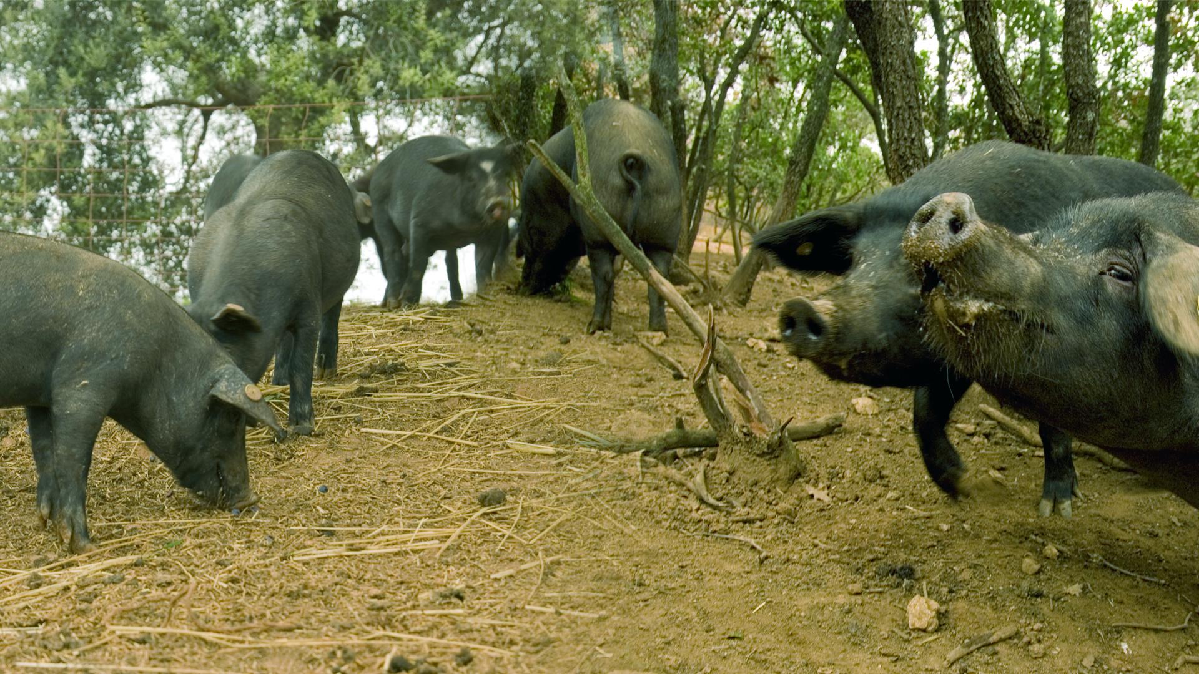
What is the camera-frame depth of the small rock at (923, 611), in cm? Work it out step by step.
Edge pixels: (923, 595), (923, 630)
True size across the view ~ 10.5 cm
Apparent size = 630 - 595 = 35 px
Focal length ~ 1080 px
Distance from the camera = focal length * true size / apparent size = 1080 * 10.5 / 35 = 324.0 cm
